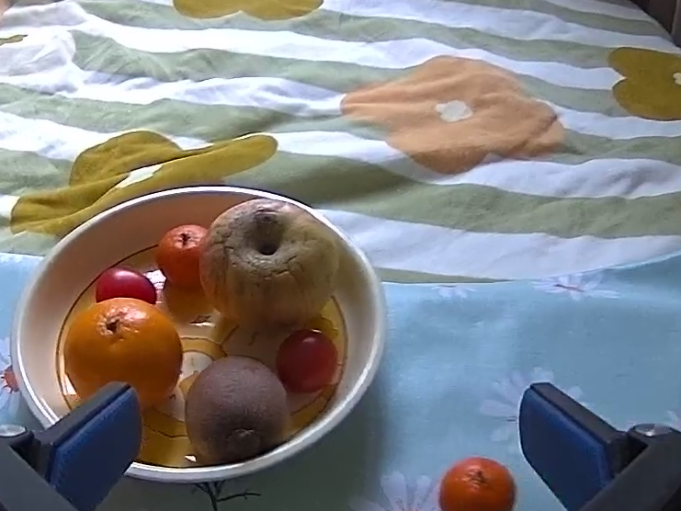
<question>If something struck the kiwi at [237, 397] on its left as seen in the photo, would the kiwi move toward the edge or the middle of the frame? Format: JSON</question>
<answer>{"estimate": "the middle"}</answer>
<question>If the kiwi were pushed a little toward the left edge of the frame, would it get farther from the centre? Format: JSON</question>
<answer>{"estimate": "yes"}</answer>
